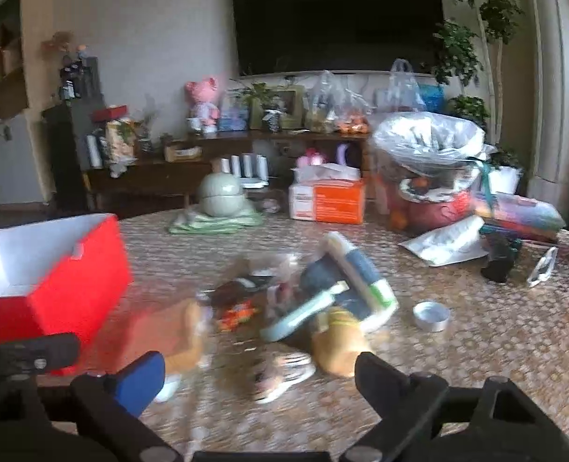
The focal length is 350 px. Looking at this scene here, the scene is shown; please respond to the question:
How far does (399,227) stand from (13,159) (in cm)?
344.4

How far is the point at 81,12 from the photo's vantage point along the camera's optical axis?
210.2 cm

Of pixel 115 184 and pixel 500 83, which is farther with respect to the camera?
pixel 115 184

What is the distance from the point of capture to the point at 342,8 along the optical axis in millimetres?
1578

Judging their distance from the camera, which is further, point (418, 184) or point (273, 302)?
point (418, 184)

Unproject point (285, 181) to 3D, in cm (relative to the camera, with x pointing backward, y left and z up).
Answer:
(-202.4, -0.7, 28.7)

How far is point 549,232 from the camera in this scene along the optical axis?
1.682ft

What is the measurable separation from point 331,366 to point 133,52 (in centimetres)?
261.7

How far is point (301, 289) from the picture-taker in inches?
15.34

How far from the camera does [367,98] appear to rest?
1.695 meters

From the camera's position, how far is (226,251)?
0.546 meters

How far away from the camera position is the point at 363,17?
156.5 centimetres

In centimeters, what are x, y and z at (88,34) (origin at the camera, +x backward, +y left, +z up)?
(-216.8, 152.3, 165.5)

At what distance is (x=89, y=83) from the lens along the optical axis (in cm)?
226.6

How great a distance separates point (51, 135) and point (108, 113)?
570mm

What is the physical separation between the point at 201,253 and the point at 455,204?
0.427 metres

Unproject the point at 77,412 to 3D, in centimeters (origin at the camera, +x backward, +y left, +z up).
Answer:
(-6.6, 5.1, -4.3)

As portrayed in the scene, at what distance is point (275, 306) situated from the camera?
371 millimetres

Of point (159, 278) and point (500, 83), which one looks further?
point (500, 83)

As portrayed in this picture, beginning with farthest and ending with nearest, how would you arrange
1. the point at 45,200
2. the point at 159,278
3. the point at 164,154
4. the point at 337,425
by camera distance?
the point at 45,200
the point at 164,154
the point at 159,278
the point at 337,425

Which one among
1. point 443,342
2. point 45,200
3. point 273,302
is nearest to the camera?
point 443,342

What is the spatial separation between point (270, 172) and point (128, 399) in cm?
206.1

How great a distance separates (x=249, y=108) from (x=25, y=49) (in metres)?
2.174
